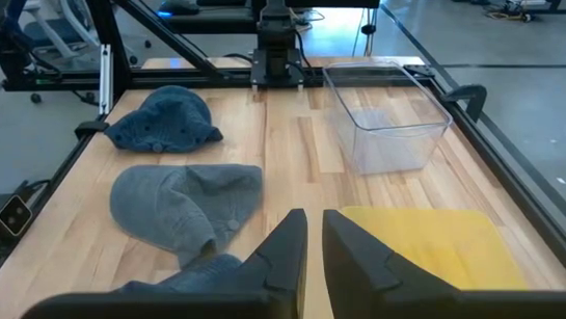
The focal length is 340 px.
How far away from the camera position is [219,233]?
1.494 feet

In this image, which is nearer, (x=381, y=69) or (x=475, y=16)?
(x=381, y=69)

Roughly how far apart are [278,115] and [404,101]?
0.930 feet

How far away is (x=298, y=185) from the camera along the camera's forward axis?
0.535 meters

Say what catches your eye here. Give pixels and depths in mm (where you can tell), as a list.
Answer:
- yellow bin [432,248]: 429 mm
- clear plastic bin [385,117]

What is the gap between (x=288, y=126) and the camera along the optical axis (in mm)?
664

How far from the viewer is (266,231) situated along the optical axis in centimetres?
46.4

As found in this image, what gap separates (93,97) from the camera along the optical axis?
777mm

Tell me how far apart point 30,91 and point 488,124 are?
7.922 ft

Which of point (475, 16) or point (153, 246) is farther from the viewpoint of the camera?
point (475, 16)

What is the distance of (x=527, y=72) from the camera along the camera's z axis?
2799 mm

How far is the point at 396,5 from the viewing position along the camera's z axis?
4.245m

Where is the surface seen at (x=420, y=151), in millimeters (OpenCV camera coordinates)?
(218, -13, 531)

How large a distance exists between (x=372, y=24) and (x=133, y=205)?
3.895 feet

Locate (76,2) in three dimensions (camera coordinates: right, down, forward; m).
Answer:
(-1.454, -1.104, 2.367)

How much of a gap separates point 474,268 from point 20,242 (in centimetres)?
58.2

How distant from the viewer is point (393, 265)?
0.068 m
